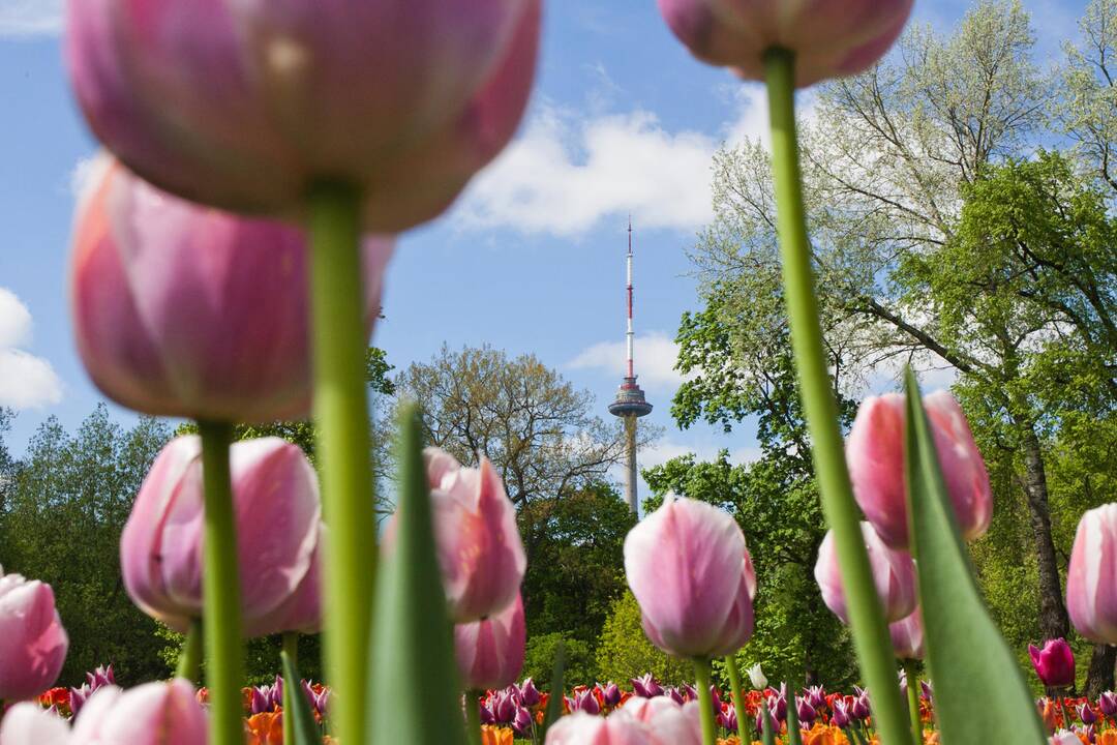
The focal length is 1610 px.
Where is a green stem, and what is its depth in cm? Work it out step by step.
Position in the image: (190, 652)
Edges: (186, 679), (197, 619)
Apparent span = sqrt((197 - 186)^2 + (679 - 619)^2) = 61 px
Actual span: about 2.0 cm
Distance = focal length * actual span / apparent span = 1610 * 2.0 / 61 = 52.8 cm
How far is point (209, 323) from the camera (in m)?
0.51
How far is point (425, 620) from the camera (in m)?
0.50
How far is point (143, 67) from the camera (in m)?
0.50
